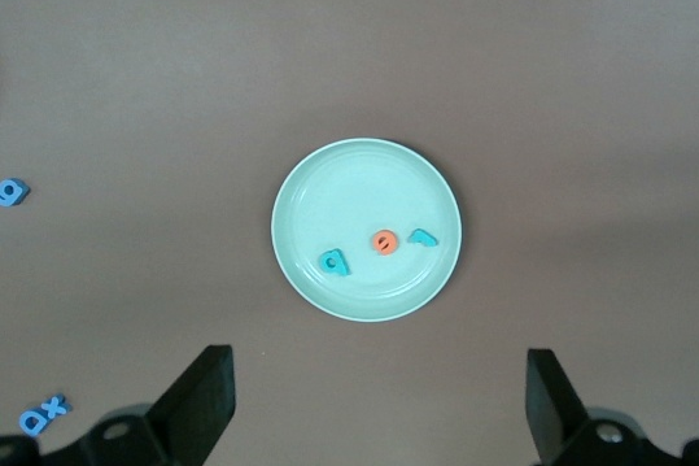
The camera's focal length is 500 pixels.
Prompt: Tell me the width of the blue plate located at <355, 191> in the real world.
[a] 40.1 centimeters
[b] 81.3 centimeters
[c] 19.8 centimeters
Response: c

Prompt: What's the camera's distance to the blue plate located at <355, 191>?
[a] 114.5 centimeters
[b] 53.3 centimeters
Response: b

